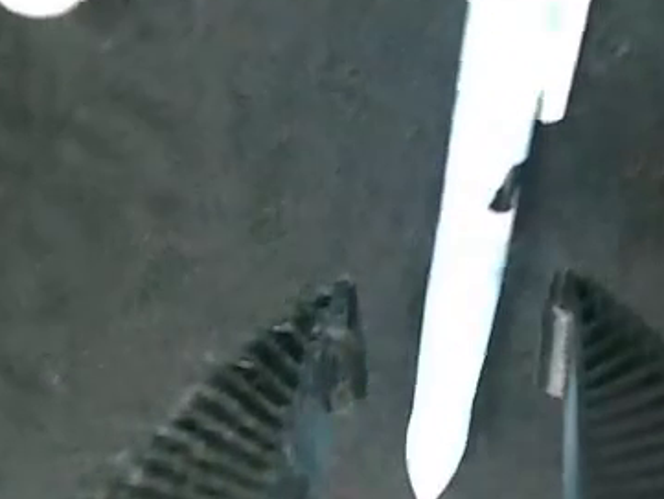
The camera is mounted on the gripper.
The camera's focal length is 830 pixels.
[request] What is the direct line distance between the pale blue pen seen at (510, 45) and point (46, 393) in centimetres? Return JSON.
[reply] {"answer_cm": 12.1}
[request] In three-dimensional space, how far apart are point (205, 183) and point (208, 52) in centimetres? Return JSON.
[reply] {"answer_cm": 2.4}
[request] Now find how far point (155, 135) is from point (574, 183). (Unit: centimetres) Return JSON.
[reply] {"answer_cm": 6.8}
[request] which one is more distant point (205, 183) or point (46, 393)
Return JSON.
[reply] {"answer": "point (46, 393)"}
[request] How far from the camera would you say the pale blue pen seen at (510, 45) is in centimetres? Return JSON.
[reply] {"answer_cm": 11.4}
